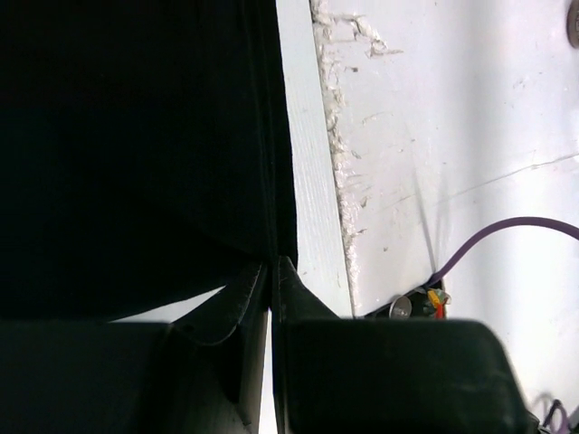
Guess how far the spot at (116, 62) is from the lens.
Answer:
Roughly 19.7 centimeters
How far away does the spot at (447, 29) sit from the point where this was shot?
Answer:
Roughly 33.0 centimeters
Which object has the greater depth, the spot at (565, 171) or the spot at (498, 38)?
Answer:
The spot at (565, 171)
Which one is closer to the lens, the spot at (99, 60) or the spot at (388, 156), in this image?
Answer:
The spot at (99, 60)
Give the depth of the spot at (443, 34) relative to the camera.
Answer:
Roughly 32.8 centimeters
